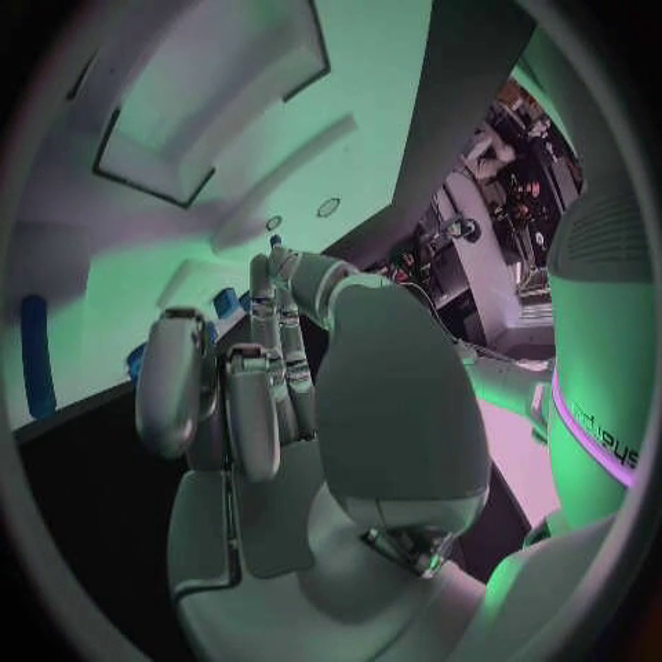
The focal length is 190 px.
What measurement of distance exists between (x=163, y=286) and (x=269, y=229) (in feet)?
0.287

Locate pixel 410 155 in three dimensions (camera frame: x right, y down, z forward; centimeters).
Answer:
(8.4, -13.9, 14.1)

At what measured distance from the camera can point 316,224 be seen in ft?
0.541

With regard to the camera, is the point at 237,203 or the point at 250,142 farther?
the point at 237,203

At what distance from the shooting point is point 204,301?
0.156 meters

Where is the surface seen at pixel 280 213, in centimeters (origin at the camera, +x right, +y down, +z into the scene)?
(-3.2, -6.6, 11.9)

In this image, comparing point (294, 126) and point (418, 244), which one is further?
point (418, 244)

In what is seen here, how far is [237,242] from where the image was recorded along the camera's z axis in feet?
0.391

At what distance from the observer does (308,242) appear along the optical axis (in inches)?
7.60

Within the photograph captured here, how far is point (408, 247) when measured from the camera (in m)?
0.557

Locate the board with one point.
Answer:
(83, 275)

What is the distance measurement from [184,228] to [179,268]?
0.104ft

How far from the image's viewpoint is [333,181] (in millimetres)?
120

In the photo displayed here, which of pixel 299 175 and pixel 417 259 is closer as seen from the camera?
pixel 299 175

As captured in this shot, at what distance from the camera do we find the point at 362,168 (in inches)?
5.00

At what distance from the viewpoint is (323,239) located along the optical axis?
0.212 metres

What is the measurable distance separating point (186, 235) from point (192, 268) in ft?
0.101
